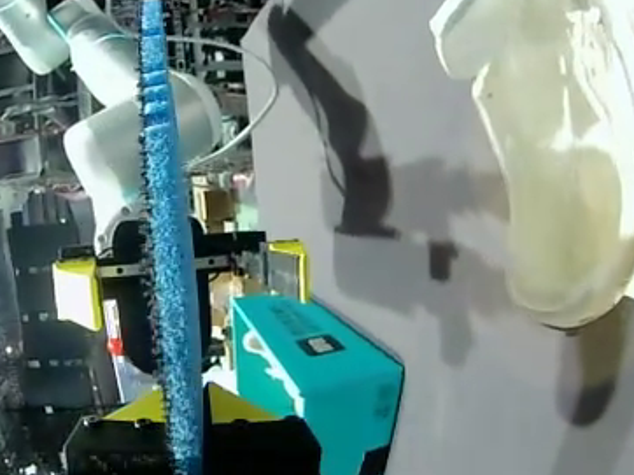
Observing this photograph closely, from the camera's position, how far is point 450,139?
0.338m

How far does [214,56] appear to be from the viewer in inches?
91.27

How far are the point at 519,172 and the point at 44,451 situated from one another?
27.882 ft

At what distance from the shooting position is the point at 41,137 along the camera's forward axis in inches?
68.76

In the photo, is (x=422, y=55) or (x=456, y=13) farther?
(x=422, y=55)

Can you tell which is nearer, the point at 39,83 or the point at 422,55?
the point at 422,55

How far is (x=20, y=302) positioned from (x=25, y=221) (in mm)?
1489

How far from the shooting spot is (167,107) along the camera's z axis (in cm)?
7.8

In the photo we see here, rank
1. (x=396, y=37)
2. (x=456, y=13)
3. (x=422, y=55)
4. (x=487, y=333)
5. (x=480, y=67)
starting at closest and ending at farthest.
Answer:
(x=456, y=13) < (x=480, y=67) < (x=487, y=333) < (x=422, y=55) < (x=396, y=37)

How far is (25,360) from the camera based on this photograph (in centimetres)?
495.6

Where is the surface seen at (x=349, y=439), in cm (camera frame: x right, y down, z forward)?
(5.5, 24.9, 42.0)

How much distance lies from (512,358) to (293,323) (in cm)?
36.7

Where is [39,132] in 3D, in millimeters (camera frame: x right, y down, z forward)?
(-1637, -681, 1727)

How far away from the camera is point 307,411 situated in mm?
385

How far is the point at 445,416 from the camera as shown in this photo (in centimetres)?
36.2

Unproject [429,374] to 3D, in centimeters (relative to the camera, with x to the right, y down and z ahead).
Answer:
(13.7, 15.0, 39.3)

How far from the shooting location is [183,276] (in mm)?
70

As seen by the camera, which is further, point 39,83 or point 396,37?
point 39,83

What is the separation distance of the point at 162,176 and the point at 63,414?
7833 millimetres

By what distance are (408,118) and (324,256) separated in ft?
0.988

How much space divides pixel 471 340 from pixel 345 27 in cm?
41.5

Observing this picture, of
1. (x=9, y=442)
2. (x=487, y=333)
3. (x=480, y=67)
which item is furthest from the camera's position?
(x=9, y=442)

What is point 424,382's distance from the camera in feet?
1.314
